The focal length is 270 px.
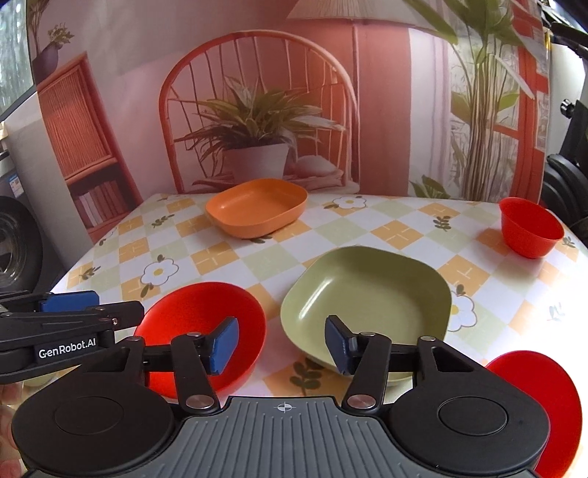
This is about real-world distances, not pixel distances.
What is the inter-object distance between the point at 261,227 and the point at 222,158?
0.30 metres

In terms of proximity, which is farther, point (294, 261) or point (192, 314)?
point (294, 261)

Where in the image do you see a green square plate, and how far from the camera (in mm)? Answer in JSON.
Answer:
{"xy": [368, 302], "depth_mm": 269}

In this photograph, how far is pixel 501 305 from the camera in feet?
0.76

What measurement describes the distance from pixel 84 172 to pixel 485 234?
0.89 m

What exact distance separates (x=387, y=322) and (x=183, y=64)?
1.845ft

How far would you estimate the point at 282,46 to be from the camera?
0.40 m

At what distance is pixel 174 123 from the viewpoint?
51.4 centimetres

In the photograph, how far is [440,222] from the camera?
371 millimetres

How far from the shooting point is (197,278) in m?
0.34

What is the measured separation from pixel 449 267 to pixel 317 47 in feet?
1.44

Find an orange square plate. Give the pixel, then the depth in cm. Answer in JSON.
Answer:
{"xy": [257, 206], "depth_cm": 46.3}

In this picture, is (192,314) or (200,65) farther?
(200,65)

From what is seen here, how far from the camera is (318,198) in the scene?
0.48 metres

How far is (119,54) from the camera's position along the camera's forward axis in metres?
0.39

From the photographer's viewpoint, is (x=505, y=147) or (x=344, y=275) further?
(x=505, y=147)

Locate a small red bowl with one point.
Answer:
(529, 225)

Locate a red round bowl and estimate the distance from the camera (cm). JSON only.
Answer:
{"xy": [199, 324], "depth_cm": 25.1}

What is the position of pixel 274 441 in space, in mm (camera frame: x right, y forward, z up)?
(-1, 45, -36)

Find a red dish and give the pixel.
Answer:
[544, 405]

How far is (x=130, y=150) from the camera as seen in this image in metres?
0.56

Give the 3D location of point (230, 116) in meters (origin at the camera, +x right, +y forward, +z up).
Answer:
(-0.104, 0.510, 0.289)
